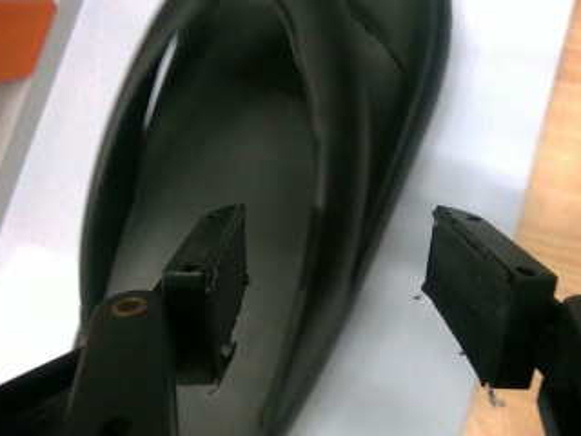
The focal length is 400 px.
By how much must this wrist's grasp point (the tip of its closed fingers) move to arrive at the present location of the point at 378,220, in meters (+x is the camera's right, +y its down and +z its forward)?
(0.022, -0.005, 0.037)

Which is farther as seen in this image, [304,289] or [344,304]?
[344,304]

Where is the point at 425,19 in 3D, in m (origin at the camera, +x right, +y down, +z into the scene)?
(0.054, -0.080, 0.156)

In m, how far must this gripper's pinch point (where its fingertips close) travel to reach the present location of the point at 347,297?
0.04

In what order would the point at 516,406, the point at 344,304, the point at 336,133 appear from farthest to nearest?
the point at 516,406
the point at 344,304
the point at 336,133

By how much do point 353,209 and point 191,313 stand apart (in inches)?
2.80

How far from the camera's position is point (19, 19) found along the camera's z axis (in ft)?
0.58

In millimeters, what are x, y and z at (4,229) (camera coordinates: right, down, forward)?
(-139, 6, 194)

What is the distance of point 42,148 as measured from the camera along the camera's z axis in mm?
196

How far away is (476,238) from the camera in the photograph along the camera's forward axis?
82 millimetres

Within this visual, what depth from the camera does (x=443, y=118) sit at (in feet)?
0.57

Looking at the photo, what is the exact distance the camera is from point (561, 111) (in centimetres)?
18.5

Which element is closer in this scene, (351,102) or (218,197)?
(351,102)

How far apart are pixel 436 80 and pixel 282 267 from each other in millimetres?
98

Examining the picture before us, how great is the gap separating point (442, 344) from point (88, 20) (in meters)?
0.23

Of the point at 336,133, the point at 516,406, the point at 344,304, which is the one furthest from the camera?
the point at 516,406

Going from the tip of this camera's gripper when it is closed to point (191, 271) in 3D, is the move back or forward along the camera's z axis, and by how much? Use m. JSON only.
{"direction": "back", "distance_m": 0.041}

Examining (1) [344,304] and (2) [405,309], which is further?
(2) [405,309]

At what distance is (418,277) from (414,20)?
10.6cm

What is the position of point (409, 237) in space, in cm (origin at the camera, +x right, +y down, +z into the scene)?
(5.2, 0.8, 17.1)

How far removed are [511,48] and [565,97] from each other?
1.56 inches

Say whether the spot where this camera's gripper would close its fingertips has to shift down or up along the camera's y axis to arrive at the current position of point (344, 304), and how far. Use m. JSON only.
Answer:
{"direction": "down", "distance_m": 0.026}

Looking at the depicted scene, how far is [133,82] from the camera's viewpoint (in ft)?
0.42

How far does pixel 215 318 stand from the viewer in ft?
0.25

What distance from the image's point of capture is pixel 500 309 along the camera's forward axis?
0.236ft

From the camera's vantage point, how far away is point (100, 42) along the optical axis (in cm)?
19.9

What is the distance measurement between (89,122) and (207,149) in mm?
72
